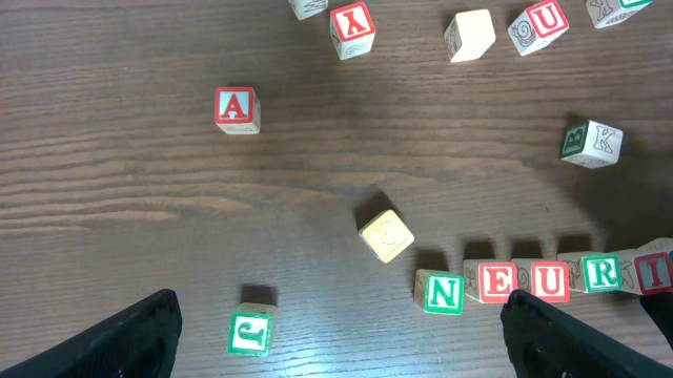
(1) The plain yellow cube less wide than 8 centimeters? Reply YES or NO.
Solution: YES
